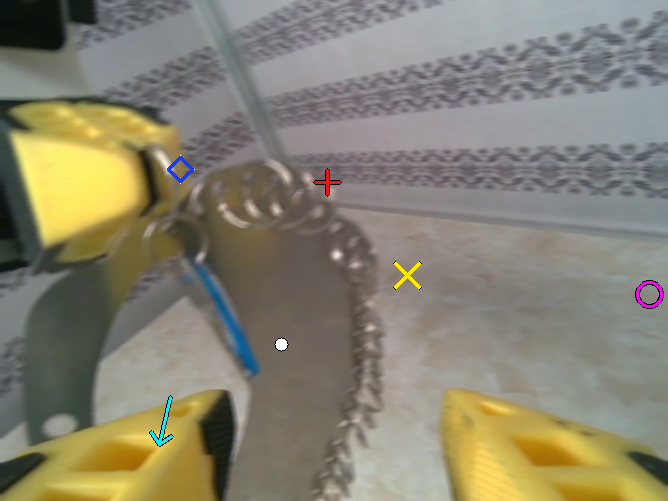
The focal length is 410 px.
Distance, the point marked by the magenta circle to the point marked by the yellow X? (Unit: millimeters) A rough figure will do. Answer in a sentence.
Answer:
The point marked by the magenta circle and the point marked by the yellow X sit about 280 millimeters from each other.
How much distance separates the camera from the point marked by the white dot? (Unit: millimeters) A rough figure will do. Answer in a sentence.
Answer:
The depth of the point marked by the white dot is 142 millimeters.
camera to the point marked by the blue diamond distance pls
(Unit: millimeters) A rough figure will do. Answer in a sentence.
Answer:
The camera depth at the point marked by the blue diamond is 139 millimeters.
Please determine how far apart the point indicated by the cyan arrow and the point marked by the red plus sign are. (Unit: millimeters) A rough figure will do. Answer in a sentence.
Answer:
The direct distance between the point indicated by the cyan arrow and the point marked by the red plus sign works out to 847 millimeters.
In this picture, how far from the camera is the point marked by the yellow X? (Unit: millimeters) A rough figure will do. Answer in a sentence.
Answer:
In this image, the depth of the point marked by the yellow X is roughly 592 millimeters.
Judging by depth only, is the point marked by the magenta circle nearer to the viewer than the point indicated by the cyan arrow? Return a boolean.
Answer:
False
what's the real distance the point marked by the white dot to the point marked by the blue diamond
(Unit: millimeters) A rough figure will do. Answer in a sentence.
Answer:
In the real scene, the point marked by the white dot and the point marked by the blue diamond are separated by 69 millimeters, point to point.
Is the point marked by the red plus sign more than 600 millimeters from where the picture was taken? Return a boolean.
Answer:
True
